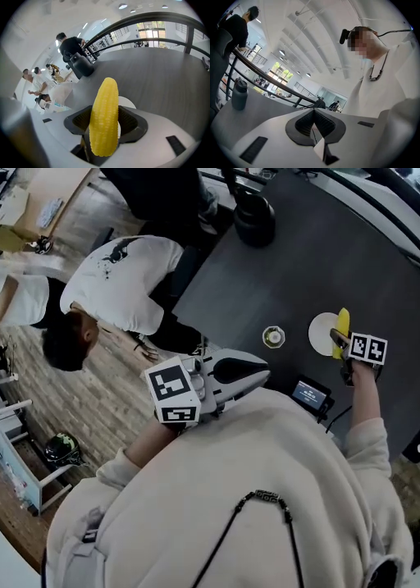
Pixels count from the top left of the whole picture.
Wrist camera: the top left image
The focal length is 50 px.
Q: How far does the spot at pixel (131, 120) lie from the point of view of this shot?
1: 6.1 cm
2: 3.2 cm
A: 1
Q: How far does the spot at pixel (79, 68) lie from the point of view of this shot?
1: 40.1 cm
2: 20.8 cm
A: 1
Q: How far does the spot at pixel (111, 96) lie from the point of view of this shot?
1: 2.0 cm
2: 5.9 cm
3: 3.5 cm
4: 10.2 cm
A: 4
